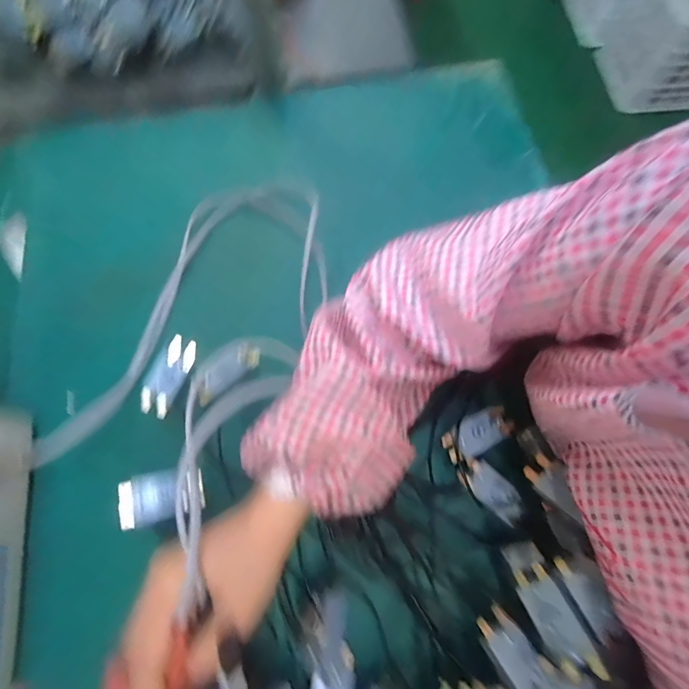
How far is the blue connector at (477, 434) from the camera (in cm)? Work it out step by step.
Opposite edges: (451, 460), (510, 421)
True size ~ 6.4 cm
Size in pixels = sqrt((510 - 451)**2 + (460 - 421)**2) = 71 px
Focal length ~ 370 px
Depth = focal length * true size / size in pixels = 370 * 6.4 / 71 = 33.4 cm
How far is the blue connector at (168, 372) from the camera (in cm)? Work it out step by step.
Opposite edges: (183, 338), (142, 412)
True size ~ 8.5 cm
Size in pixels = sqrt((183 - 142)**2 + (412 - 338)**2) = 85 px
Depth = focal length * true size / size in pixels = 370 * 8.5 / 85 = 37.0 cm
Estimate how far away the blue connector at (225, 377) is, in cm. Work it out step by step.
Opposite edges: (198, 395), (259, 350)
True size ~ 7.3 cm
Size in pixels = sqrt((259 - 198)**2 + (395 - 350)**2) = 76 px
Depth = focal length * true size / size in pixels = 370 * 7.3 / 76 = 35.5 cm
